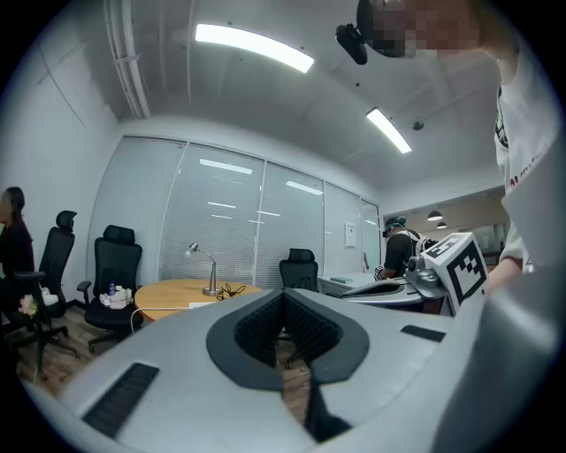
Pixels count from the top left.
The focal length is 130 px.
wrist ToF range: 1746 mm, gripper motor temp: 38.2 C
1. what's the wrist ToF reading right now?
The wrist ToF reads 1746 mm.
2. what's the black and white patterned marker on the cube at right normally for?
visual tracking or pose estimation
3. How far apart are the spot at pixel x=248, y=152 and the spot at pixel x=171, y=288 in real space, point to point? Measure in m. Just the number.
1.82
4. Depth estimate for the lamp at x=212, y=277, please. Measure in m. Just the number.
0.91
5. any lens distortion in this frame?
Yes, it's a strong fisheye view with curved lines and dark corners.
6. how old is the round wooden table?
Can't tell the table's age from a photo.
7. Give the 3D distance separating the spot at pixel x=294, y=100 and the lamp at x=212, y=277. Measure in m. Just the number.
3.05
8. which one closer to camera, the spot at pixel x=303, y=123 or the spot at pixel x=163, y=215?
spot at pixel x=163, y=215
